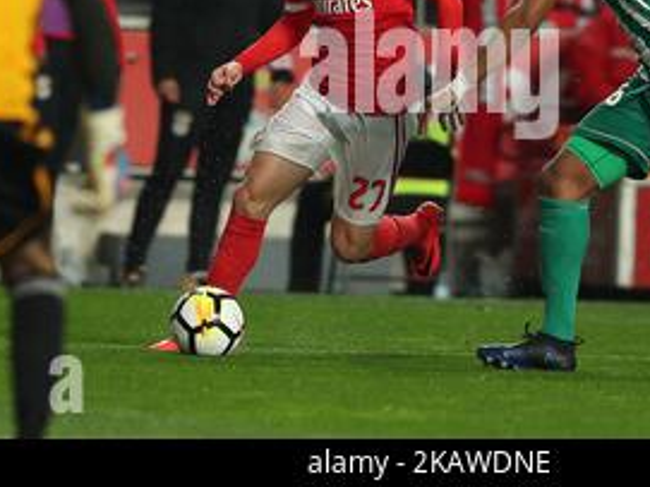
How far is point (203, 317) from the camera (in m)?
12.328
